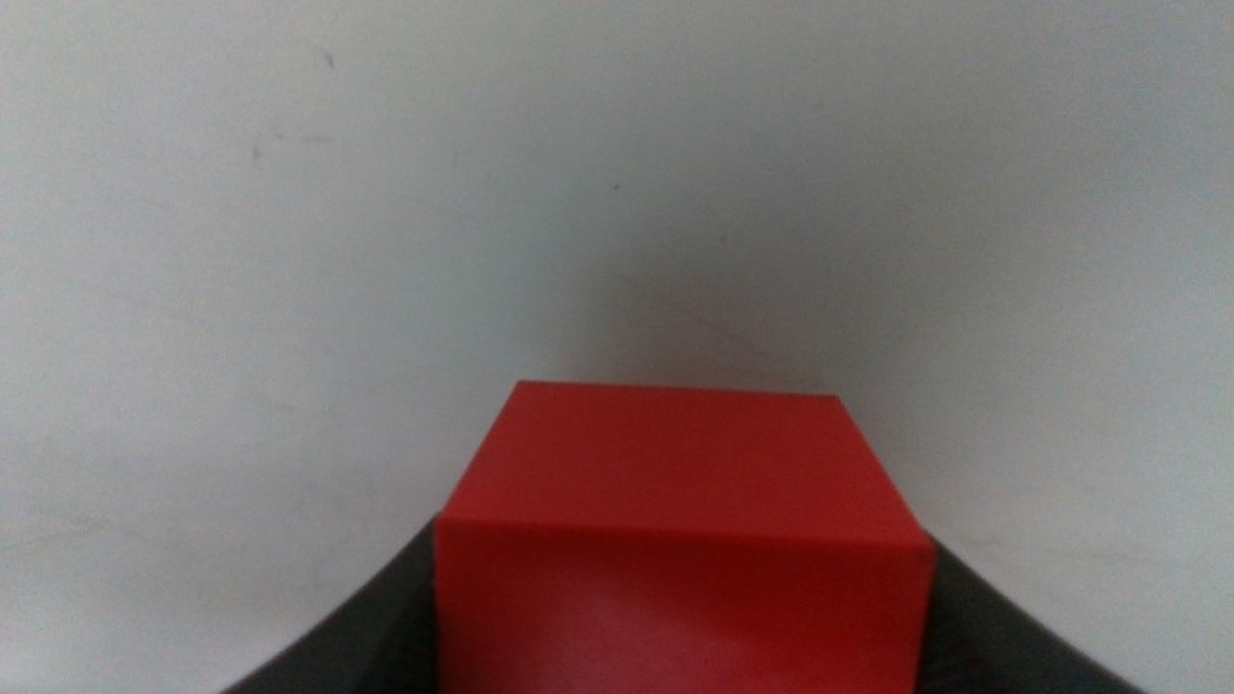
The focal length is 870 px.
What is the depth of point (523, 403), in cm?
13.0
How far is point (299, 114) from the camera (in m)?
0.144
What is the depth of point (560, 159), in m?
0.144
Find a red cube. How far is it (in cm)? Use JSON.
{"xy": [687, 550], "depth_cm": 8.9}
